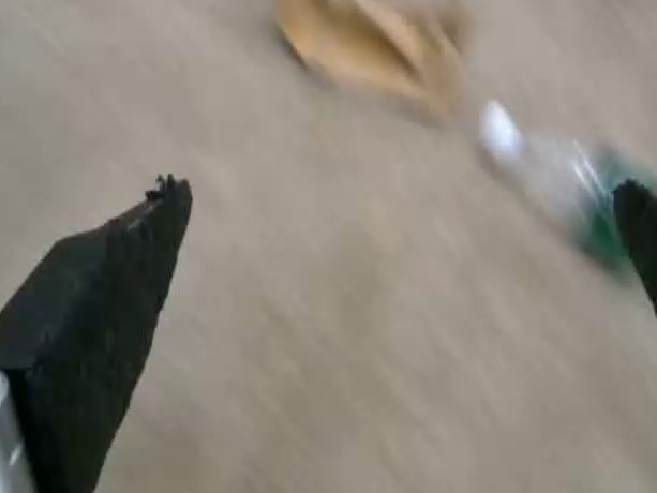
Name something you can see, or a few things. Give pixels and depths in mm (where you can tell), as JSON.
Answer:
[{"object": "green label", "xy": [606, 234]}, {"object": "crumpled tan paper bag", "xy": [366, 43], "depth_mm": 468}]

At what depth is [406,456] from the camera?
0.29 meters

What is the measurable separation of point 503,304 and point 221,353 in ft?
0.65

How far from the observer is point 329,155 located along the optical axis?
0.41 m

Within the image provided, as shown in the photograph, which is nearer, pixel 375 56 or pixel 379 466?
pixel 379 466

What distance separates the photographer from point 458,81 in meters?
0.52

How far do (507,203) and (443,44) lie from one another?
0.405 ft

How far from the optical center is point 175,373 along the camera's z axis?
0.952 feet

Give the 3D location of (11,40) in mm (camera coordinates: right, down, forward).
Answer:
(-238, -117, 399)

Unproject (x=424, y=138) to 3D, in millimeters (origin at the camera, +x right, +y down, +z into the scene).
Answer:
(86, -72, 454)

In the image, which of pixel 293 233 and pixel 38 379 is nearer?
pixel 38 379

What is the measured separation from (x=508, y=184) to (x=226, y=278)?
25.6 centimetres

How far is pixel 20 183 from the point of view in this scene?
0.33m

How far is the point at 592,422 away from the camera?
33.3cm

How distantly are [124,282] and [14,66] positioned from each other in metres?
0.36

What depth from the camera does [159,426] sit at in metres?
0.27

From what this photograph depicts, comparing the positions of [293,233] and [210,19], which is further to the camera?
[210,19]

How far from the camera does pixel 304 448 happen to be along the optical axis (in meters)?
0.28
